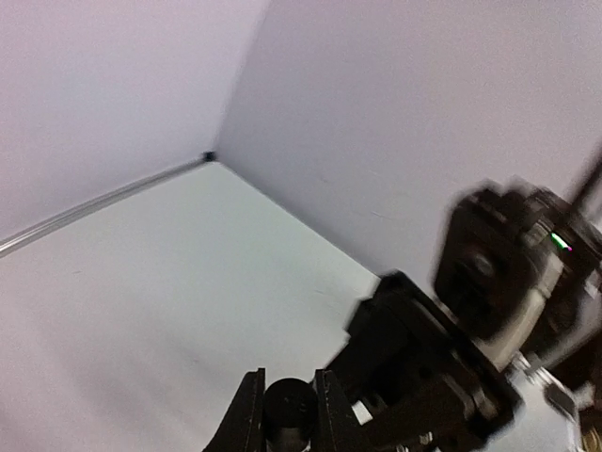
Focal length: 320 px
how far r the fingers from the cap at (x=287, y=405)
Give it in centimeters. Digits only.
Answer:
2.0
